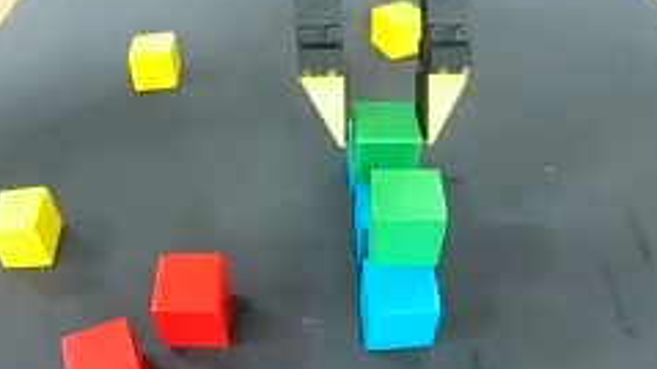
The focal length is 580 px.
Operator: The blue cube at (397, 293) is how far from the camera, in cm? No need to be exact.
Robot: 24 centimetres
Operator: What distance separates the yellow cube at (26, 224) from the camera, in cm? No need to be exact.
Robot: 27 centimetres
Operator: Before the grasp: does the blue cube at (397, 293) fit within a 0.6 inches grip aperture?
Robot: no
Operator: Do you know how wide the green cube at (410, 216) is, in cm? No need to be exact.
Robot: 3 centimetres
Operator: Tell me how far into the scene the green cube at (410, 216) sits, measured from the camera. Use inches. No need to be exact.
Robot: 9 inches
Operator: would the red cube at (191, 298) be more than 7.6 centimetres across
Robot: no
